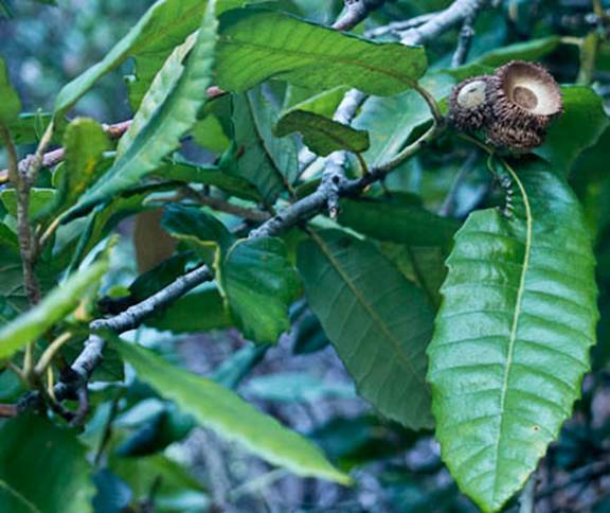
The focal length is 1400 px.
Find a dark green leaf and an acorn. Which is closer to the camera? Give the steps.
Dark green leaf: at (230, 414), depth ≈ 33.4 cm
Acorn: at (522, 106), depth ≈ 45.1 cm
Compare the depths: 33.4 < 45.1
Answer: dark green leaf
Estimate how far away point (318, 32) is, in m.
0.428
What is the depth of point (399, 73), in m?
0.455
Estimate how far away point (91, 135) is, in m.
0.380
